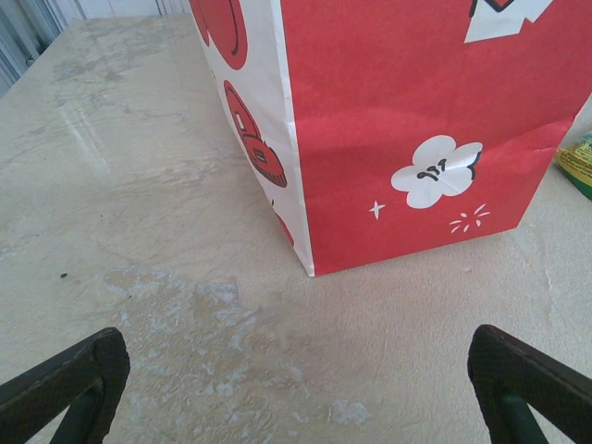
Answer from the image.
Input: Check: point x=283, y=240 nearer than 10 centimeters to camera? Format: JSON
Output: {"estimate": false}
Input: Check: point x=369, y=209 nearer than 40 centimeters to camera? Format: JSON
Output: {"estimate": true}
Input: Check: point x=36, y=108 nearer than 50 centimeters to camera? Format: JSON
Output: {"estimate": true}
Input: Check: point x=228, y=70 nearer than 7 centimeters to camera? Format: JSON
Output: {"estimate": false}
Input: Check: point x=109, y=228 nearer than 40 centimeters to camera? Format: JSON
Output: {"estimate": true}
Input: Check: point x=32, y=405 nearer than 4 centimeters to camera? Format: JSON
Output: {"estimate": false}
